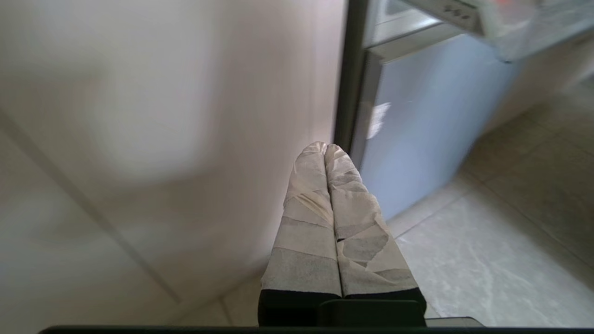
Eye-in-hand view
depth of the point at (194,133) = 53 cm
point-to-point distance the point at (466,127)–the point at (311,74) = 72 cm
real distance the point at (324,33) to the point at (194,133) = 29 cm
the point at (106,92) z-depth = 40 cm
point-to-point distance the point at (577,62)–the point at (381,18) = 173 cm
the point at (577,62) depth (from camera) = 163 cm
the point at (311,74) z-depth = 59 cm
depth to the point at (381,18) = 57 cm
